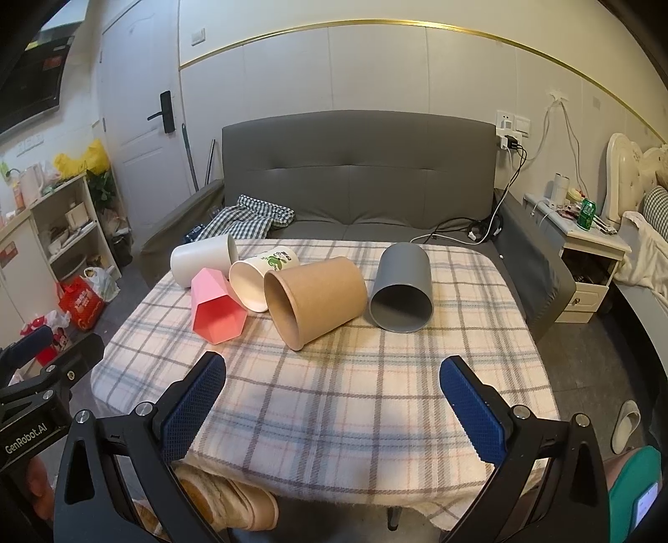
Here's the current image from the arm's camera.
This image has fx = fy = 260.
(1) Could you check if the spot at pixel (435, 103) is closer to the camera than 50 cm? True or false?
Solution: False.
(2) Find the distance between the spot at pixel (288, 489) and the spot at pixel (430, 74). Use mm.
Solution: 1210
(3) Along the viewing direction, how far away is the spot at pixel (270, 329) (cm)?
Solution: 30.2
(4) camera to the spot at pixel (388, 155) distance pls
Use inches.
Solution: 33.9
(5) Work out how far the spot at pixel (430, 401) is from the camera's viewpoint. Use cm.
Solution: 21.4
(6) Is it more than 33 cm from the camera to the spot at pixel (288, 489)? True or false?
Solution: False.
